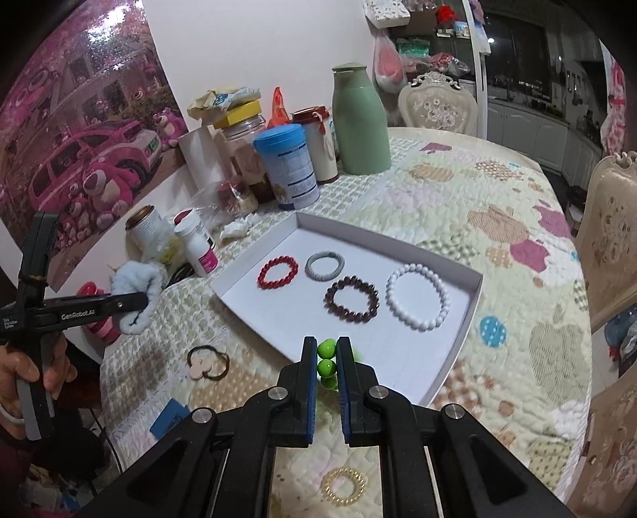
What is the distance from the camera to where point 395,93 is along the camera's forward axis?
44.61 inches

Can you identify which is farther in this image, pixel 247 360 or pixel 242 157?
pixel 242 157

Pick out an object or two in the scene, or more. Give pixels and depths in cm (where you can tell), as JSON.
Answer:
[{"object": "green flask", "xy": [360, 123], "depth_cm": 47.2}, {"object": "white tray", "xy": [472, 303]}, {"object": "red bracelet", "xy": [278, 270]}, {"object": "white bracelet", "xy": [419, 296]}, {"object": "dark brown bracelet", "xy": [353, 300]}, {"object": "quilted table", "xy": [458, 208], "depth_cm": 40.8}]

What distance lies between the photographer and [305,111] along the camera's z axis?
44.1cm

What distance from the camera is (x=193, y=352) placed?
0.322 m

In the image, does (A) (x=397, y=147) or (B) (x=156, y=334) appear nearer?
(B) (x=156, y=334)

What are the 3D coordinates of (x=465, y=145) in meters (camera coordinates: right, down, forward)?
(0.489, -0.462, 0.629)

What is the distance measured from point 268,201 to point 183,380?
44.7cm

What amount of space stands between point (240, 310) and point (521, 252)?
0.464m

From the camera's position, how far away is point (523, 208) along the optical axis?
370 millimetres

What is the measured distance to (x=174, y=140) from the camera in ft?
1.472

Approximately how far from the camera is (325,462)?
196mm

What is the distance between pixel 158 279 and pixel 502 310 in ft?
1.385

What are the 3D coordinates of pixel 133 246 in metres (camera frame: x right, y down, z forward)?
(-0.447, -0.085, 0.457)

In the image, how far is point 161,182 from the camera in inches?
18.37

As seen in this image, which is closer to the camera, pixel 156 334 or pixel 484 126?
pixel 156 334

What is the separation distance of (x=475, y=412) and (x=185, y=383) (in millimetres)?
363

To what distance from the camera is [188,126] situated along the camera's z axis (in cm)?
46.3
